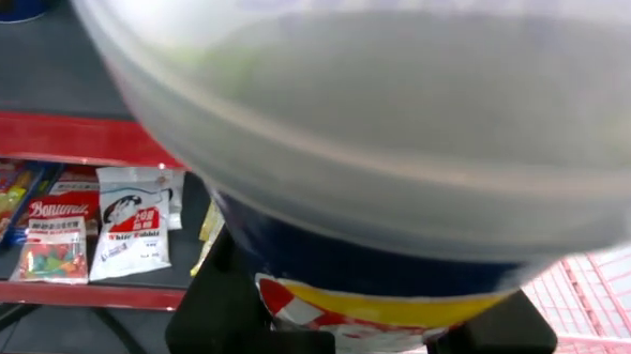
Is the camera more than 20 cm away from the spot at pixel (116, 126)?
Yes
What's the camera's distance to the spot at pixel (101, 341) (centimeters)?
89 cm
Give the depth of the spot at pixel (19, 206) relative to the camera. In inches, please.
25 in
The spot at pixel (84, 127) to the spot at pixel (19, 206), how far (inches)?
20 in
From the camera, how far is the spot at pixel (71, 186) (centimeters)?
68 cm
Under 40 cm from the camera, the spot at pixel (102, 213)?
No
